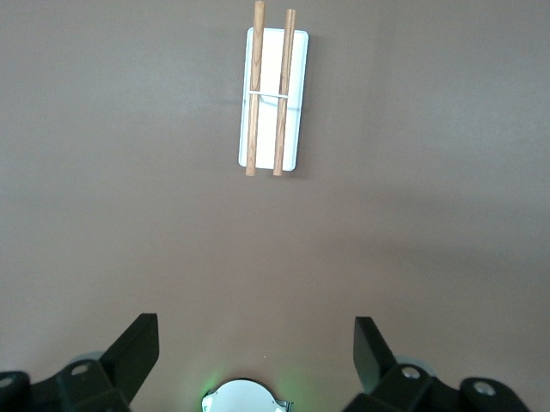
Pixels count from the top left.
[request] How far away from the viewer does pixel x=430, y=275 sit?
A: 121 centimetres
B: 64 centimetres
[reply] B
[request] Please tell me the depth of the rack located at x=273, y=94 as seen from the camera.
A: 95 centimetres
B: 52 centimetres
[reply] B
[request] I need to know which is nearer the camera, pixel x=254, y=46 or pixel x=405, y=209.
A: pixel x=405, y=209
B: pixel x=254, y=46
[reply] B
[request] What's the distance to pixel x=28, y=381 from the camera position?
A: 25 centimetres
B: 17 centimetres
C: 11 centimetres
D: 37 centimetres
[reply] C
